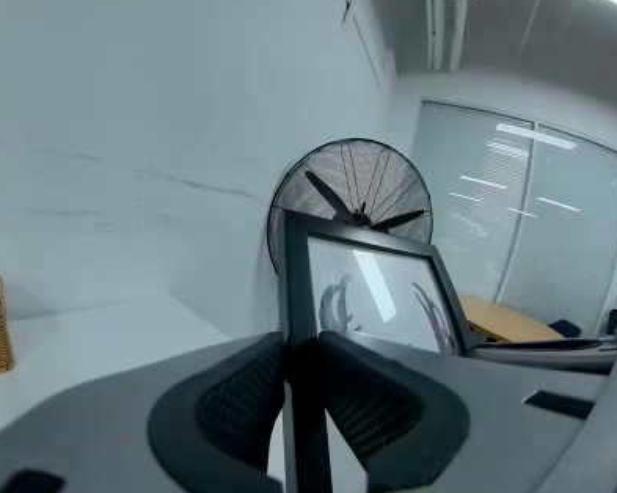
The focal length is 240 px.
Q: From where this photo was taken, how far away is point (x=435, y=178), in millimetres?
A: 1888 millimetres
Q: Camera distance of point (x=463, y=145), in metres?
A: 1.766 metres
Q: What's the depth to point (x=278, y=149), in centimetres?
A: 78.2 centimetres
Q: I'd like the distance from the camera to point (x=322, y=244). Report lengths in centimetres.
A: 14.7 centimetres
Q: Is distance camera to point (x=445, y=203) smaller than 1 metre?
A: no
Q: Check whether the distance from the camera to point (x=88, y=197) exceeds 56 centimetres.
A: no
